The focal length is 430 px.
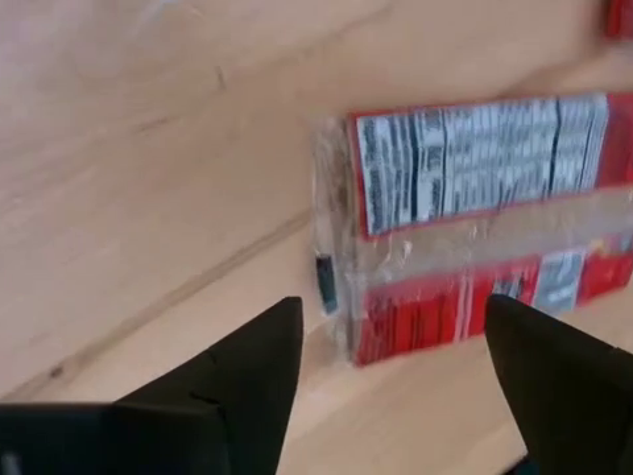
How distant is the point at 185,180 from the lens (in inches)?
5.31

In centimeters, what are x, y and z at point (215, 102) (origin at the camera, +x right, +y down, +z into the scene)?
(-2.9, -4.0, 12.9)

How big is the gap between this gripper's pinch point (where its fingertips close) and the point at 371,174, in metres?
0.055

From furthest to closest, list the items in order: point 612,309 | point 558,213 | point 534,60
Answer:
point 612,309 → point 558,213 → point 534,60

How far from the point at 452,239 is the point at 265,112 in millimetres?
86

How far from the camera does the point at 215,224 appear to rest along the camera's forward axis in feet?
0.470

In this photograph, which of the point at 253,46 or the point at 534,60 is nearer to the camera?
the point at 253,46

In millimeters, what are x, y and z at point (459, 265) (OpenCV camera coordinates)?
(59, 12, 172)

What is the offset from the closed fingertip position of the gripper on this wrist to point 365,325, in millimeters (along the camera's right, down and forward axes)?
(0, 15, 60)

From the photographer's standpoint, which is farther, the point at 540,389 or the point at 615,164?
the point at 615,164

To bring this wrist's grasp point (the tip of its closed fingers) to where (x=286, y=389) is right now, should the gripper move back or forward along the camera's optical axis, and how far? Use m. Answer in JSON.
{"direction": "back", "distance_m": 0.018}

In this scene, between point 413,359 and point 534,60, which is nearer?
point 534,60

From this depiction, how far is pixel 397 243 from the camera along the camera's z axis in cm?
15.8

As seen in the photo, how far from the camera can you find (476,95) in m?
0.157

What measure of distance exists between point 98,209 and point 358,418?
147 millimetres

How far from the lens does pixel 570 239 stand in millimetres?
190

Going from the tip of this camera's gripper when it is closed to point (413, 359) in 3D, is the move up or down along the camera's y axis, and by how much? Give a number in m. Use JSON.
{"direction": "down", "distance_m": 0.038}

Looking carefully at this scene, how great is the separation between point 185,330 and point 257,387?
90 mm

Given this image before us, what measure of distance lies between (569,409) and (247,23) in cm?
12.2

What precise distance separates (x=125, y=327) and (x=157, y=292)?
1.6 cm

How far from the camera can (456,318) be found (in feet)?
0.592

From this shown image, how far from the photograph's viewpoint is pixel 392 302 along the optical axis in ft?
0.549

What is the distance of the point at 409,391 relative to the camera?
0.683ft

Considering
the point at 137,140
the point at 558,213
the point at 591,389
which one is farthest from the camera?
the point at 558,213

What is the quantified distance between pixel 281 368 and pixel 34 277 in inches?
3.53

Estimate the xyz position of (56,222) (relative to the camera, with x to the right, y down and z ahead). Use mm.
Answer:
(-74, -4, 128)

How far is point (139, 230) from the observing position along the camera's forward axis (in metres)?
0.136
